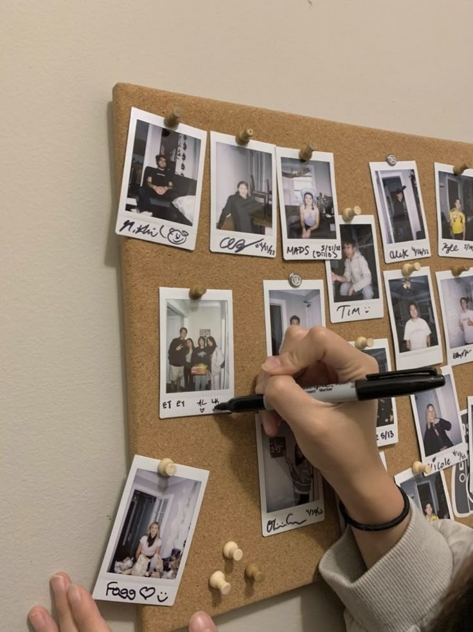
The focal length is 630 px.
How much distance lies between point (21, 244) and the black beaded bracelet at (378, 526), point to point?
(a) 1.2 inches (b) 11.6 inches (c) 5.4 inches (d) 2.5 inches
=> (b)
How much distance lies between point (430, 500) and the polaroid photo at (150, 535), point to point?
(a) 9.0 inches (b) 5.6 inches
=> (a)
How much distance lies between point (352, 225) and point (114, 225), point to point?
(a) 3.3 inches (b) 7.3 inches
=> (b)
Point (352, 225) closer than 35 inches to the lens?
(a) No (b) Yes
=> (b)
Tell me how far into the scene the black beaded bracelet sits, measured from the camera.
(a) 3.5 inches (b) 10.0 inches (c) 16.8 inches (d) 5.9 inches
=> (c)
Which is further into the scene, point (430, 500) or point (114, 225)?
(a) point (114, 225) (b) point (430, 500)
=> (b)
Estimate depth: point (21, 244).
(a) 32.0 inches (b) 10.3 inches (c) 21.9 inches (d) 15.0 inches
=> (d)
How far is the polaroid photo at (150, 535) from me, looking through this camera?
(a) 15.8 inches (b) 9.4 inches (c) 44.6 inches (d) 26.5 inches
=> (a)
